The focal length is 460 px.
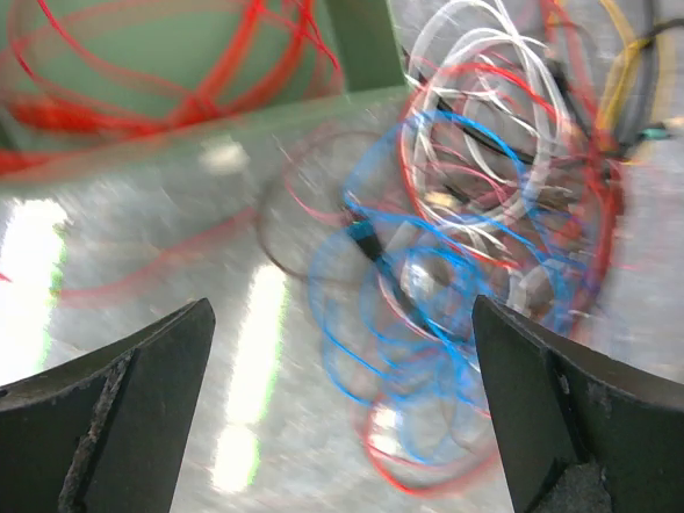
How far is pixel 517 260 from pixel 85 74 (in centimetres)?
28.9

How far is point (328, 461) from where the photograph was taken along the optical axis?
29.1cm

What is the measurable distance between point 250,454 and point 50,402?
0.716ft

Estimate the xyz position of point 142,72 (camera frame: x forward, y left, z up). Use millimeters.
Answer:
(223, 98, 91)

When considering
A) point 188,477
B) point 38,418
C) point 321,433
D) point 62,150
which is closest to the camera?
point 38,418

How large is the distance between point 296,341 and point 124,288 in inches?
3.93

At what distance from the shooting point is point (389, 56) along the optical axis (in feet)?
0.720

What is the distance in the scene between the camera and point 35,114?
0.660 feet

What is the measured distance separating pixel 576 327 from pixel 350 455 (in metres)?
0.223

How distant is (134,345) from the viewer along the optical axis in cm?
10.2

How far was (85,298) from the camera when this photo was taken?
223 mm

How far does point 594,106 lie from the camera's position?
0.366 m

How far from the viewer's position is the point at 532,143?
13.14 inches

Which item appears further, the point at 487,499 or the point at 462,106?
the point at 487,499

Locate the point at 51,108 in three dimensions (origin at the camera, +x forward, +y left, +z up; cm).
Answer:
(20.2, 13.0, 6.6)

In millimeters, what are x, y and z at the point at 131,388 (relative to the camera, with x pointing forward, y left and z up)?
(94, 43, -27)

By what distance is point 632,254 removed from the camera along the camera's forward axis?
409 millimetres

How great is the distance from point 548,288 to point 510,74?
0.163 m

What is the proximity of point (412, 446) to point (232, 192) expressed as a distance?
21.3cm

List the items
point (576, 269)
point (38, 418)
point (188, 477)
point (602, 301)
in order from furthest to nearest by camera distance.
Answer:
1. point (602, 301)
2. point (576, 269)
3. point (188, 477)
4. point (38, 418)

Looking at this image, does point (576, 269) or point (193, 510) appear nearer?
point (193, 510)

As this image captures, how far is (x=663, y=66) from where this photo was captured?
0.405m

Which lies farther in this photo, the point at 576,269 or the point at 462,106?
the point at 576,269
